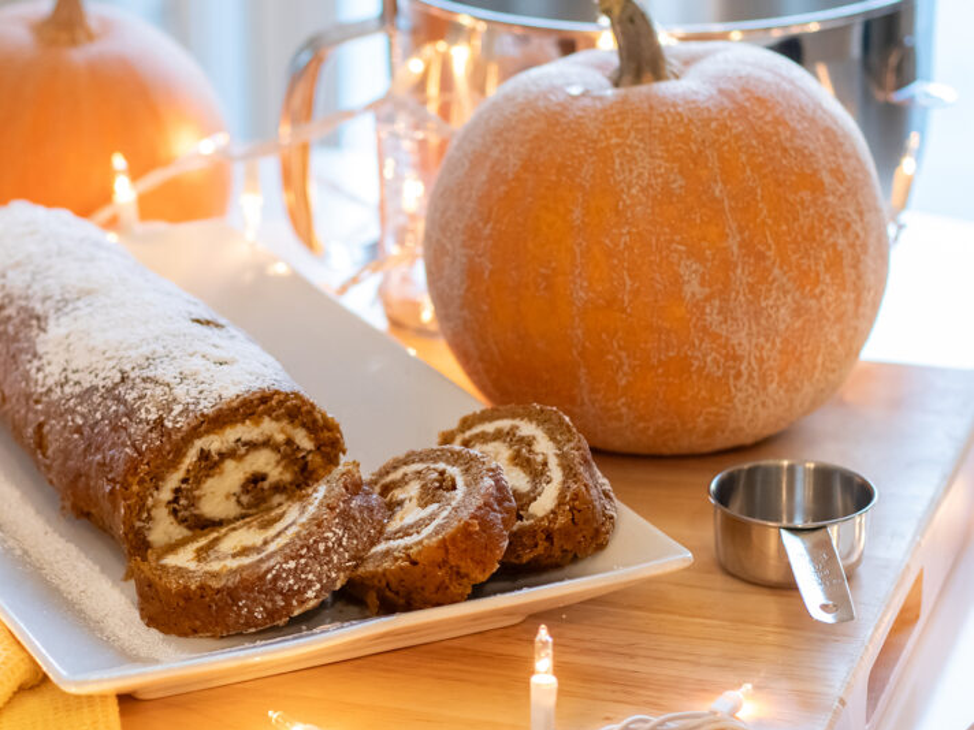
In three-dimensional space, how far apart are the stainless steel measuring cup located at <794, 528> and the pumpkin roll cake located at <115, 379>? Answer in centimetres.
around 27.5 centimeters
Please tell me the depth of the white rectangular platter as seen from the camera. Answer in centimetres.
around 100.3 centimeters
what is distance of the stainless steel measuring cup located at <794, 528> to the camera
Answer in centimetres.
around 94.8 centimeters
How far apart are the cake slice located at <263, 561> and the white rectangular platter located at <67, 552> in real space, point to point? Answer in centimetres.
around 12.1 centimeters
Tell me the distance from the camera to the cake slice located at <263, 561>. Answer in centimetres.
around 91.0 centimeters
